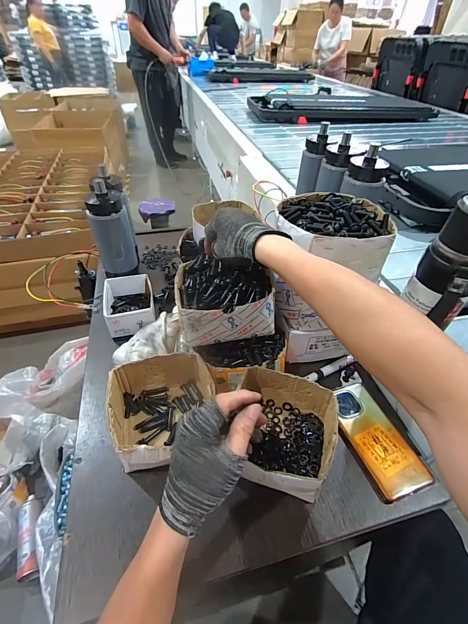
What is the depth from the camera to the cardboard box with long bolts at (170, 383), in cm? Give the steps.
Edge pixels: (160, 356), (159, 467)
Actual size parallel to the image plane ≈ 16.4 cm
Apparent size = √((160 − 159)² + (467 − 356)²) = 111 px
Focal length ≈ 300 px
Distance = focal length × actual size ÷ apparent size = 300 × 16.4 ÷ 111 = 44.3 cm
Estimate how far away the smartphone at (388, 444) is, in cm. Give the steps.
Edge pixels: (344, 387), (411, 493)
Actual size parallel to the image plane ≈ 18.7 cm
Apparent size = √((411 − 344)² + (493 − 387)²) = 125 px
Distance = focal length × actual size ÷ apparent size = 300 × 18.7 ÷ 125 = 44.9 cm
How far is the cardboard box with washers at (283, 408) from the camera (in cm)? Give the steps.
Edge pixels: (290, 374), (290, 495)
Actual size parallel to the image plane ≈ 16.8 cm
Apparent size = 495 − 374 = 121 px
Distance = focal length × actual size ÷ apparent size = 300 × 16.8 ÷ 121 = 41.7 cm
